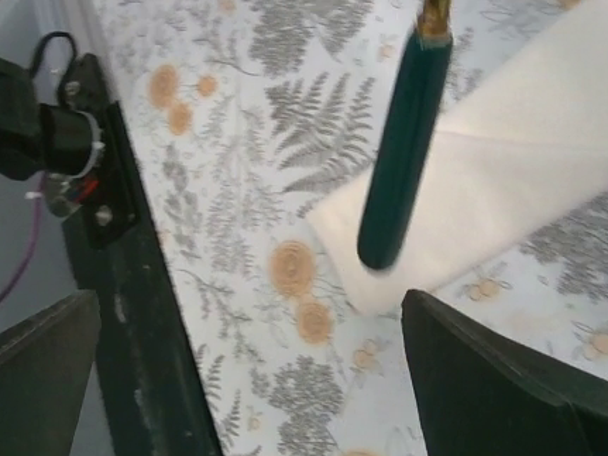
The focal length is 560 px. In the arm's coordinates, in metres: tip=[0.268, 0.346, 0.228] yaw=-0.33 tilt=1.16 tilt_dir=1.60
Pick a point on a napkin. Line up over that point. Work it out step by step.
Napkin: at (600, 99)
Spot straight below the gripper: (484, 312)
Error right in the image: about 0.065 m
Error up in the image: about 0.106 m
Image right, in the arm's axes = (cos(yaw), sin(yaw)) = (cos(-0.33), sin(-0.33)) = (0.946, -0.324)
Image up, in the arm's axes = (-sin(yaw), cos(yaw)) = (0.324, 0.946)
Move = error right * image right + error up * image up = 0.065 * (0.946, -0.324) + 0.106 * (0.324, 0.946) = (0.096, 0.079) m
New position = tip + move = (0.268, 0.346) + (0.096, 0.079) = (0.364, 0.425) m
Distance to move = sqrt(0.096^2 + 0.079^2) = 0.124 m
Lined up to begin with (within 0.02 m)? 0.124 >= 0.02, so no
